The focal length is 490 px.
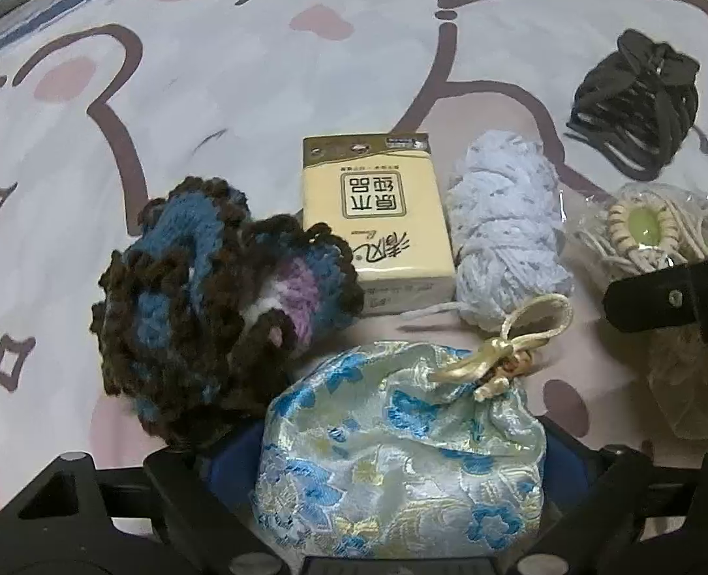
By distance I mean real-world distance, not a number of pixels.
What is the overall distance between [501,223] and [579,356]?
61 mm

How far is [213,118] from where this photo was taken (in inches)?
9.15

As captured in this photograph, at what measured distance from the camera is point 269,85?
0.796ft

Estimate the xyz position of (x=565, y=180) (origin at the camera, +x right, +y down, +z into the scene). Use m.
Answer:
(0.097, -0.051, 0.209)

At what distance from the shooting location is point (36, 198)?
21.2 cm

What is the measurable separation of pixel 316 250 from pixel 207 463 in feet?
0.234

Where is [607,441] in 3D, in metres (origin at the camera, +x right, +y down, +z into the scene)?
(0.091, 0.055, 0.153)

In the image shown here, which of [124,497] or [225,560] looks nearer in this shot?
[225,560]

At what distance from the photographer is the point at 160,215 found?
0.509 ft

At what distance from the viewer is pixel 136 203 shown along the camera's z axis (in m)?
0.209

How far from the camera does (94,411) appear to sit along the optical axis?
164mm

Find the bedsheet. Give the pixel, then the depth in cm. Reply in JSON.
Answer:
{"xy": [204, 50], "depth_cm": 25.7}

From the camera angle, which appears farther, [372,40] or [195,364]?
[372,40]

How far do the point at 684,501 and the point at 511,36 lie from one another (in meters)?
0.272

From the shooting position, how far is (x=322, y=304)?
0.149 meters

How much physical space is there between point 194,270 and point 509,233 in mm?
98

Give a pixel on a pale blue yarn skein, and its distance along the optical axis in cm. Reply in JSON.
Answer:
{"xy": [505, 238], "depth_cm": 15.2}

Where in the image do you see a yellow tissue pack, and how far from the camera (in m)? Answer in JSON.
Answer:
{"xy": [378, 219], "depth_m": 0.173}

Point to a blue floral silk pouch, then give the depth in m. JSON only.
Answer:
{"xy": [400, 461], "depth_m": 0.118}

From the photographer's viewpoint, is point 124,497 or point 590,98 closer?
point 124,497

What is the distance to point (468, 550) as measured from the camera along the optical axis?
105mm
